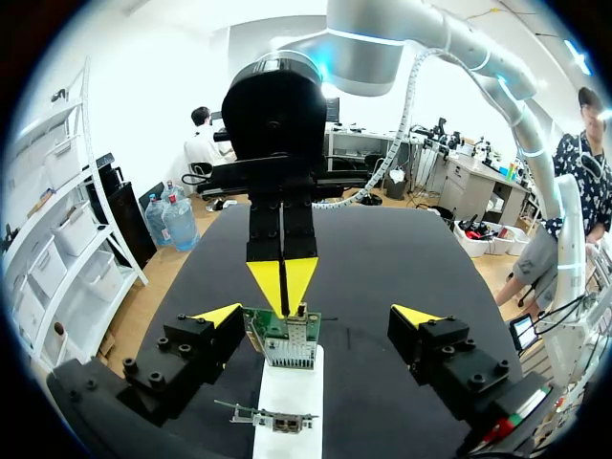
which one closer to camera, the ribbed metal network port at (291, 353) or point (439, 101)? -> ribbed metal network port at (291, 353)
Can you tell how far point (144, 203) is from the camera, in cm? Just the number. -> 155.4
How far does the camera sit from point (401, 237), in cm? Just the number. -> 47.3
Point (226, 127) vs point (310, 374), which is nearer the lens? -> point (226, 127)
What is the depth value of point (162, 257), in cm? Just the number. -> 142.9
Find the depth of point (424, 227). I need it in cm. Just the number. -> 51.1
